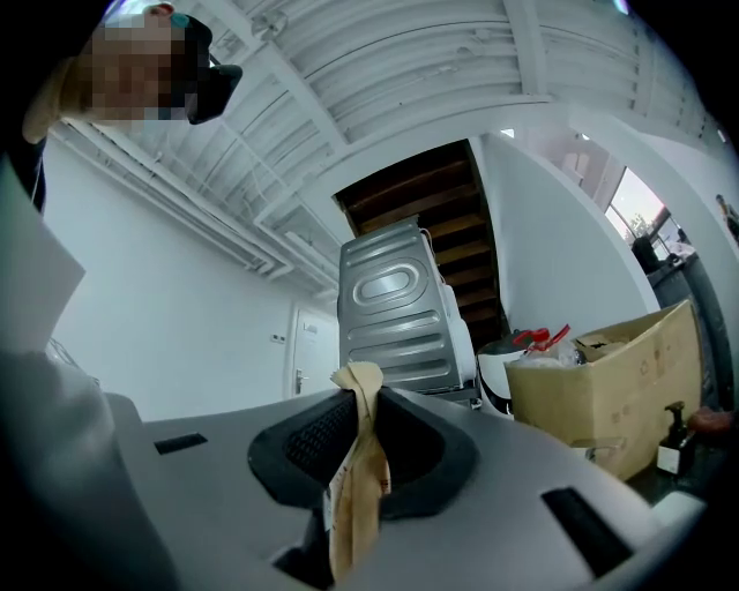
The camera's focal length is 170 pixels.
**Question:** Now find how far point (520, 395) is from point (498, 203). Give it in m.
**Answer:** 1.593 metres

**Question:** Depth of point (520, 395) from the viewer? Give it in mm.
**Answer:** 488 millimetres

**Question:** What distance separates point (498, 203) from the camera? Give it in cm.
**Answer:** 127.5 centimetres

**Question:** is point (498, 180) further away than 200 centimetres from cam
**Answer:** no

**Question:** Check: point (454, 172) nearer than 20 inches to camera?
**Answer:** no

